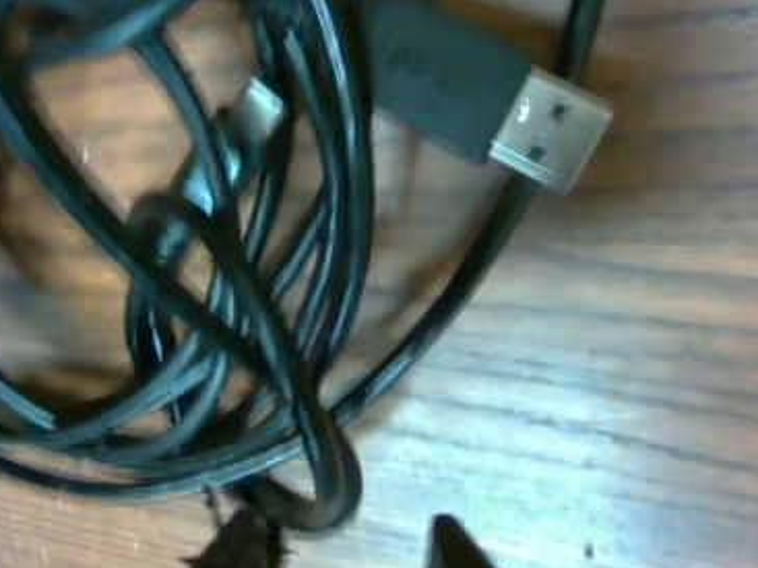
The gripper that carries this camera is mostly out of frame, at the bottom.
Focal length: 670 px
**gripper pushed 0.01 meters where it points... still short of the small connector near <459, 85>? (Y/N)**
Y

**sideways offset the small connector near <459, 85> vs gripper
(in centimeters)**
right 1.4

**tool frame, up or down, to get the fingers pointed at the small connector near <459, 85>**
up

